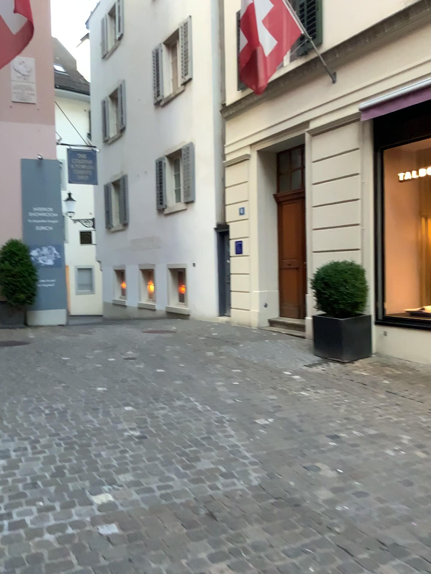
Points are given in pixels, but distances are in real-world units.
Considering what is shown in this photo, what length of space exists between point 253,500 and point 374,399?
8.70ft

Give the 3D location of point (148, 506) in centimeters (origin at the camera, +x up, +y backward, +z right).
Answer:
(-122, -258, -36)

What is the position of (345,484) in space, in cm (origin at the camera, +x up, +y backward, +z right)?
(-126, -295, 81)

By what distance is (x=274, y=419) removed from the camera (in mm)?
4156

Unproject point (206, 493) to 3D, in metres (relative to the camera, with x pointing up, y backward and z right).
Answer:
(-1.23, -2.76, -0.05)

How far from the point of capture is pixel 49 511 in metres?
2.47

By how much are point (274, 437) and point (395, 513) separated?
3.99 ft

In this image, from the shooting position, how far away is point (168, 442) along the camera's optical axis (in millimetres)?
3521

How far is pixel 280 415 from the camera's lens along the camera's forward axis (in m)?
4.29

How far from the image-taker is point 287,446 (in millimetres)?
3547

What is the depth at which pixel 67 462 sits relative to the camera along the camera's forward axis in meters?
3.07

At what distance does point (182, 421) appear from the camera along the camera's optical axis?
398 cm

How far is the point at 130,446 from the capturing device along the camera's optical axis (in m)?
3.39

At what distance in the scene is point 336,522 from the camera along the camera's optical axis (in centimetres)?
250
